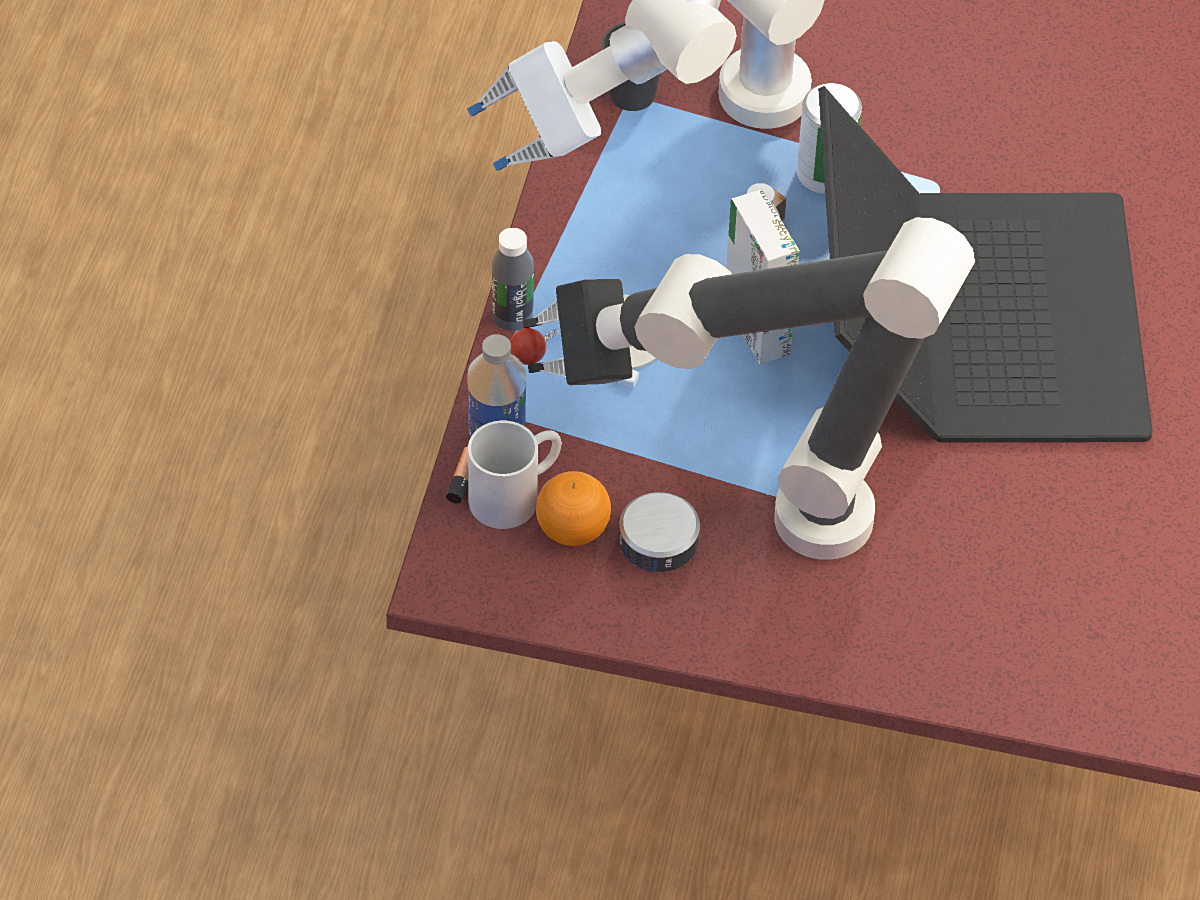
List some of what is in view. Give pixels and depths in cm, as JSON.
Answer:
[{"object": "laptop", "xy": [1015, 309], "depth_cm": 440.9}, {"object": "battery", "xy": [459, 480], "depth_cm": 424.6}]

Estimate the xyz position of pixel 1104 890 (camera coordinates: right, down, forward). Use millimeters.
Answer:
(593, 518, 4685)

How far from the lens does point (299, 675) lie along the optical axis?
484.8cm

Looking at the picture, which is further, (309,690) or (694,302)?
(309,690)

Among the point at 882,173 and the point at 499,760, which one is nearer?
the point at 882,173

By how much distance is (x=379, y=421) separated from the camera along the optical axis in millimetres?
5085

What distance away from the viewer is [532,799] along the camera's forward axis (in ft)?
15.574

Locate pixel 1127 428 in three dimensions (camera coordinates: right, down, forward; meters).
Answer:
(0.571, -0.023, 4.312)

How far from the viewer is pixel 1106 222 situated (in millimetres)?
4488

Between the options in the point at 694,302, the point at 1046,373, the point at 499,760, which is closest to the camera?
the point at 694,302

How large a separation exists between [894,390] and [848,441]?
9.6 cm

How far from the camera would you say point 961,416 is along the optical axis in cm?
431.7

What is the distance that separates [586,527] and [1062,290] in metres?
0.641

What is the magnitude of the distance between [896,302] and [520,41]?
1.743 m

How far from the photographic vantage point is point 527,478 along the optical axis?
4178 millimetres

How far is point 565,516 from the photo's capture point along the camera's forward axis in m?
4.166

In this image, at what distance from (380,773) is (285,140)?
1.019 metres

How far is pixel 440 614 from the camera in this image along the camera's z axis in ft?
13.658
